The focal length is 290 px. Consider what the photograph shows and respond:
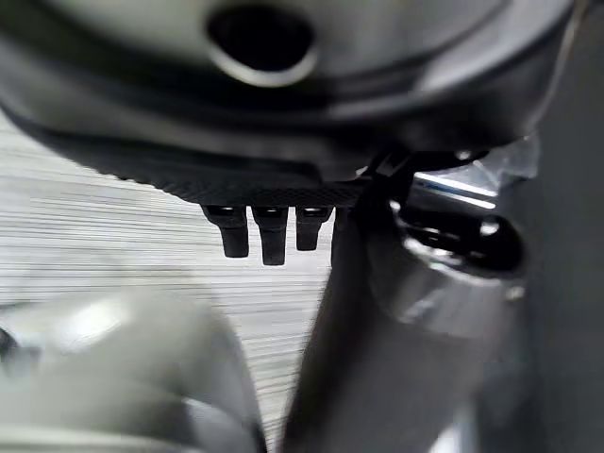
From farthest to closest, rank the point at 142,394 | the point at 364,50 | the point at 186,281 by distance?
the point at 186,281
the point at 142,394
the point at 364,50

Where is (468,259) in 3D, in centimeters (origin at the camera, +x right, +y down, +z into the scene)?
(3.5, 0.5, 6.5)

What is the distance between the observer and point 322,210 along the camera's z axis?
0.364 feet

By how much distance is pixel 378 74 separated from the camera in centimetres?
4.6

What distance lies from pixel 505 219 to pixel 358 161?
0.039 metres

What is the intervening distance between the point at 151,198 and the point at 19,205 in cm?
19.3

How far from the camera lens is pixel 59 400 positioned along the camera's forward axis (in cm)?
14.7

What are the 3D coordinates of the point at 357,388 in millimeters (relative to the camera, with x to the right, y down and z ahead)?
(11, 42, 79)

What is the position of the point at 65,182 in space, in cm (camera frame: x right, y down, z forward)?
(-43.3, -9.5, 49.4)

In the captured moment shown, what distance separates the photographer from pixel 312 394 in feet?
0.303

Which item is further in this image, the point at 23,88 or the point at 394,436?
the point at 394,436

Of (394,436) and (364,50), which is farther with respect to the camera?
(394,436)

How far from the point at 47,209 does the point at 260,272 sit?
1.237 ft

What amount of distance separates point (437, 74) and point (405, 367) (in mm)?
64

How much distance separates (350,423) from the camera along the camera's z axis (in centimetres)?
8.3

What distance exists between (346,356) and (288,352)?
587 mm

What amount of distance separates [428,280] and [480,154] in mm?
31

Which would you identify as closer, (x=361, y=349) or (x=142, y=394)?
(x=361, y=349)

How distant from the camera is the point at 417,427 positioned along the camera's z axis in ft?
0.246

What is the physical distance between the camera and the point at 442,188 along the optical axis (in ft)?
0.221

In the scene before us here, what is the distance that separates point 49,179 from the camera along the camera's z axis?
1.591 feet

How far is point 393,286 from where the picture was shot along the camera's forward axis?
6.8 cm

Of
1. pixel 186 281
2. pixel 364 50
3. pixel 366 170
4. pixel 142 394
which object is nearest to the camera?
pixel 364 50
